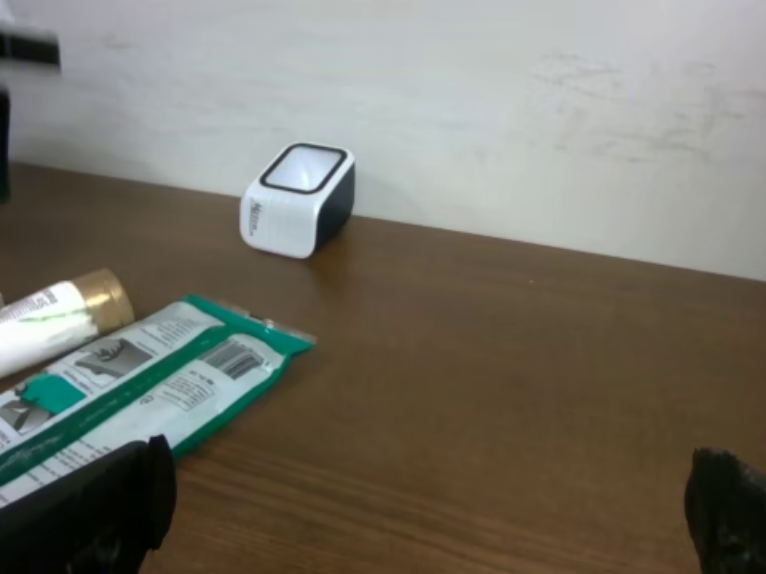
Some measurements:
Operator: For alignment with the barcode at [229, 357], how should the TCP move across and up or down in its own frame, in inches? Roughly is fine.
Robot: left 5 inches, then down 5 inches
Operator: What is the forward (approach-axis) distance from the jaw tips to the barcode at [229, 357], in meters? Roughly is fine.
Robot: roughly 0.24 meters
